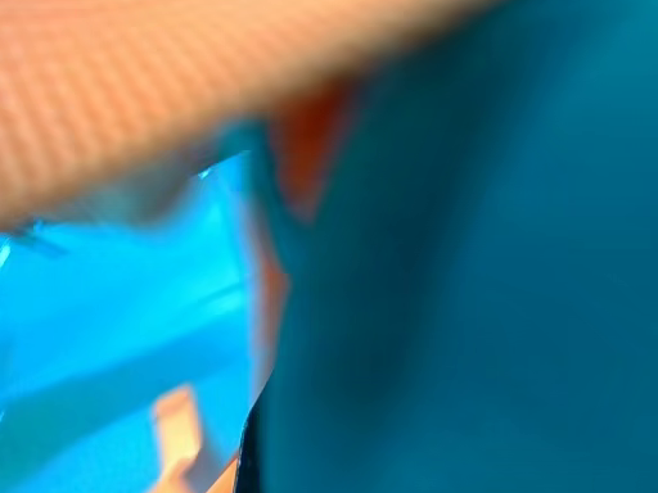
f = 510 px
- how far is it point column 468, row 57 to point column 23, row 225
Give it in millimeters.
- 58 mm
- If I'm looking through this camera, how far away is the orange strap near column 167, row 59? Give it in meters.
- 0.053 m
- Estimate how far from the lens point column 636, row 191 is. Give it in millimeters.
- 58 mm
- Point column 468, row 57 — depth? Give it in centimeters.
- 6.7 cm
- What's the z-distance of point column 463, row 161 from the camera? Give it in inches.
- 2.6 in
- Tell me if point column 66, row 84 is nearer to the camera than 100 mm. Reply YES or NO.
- YES
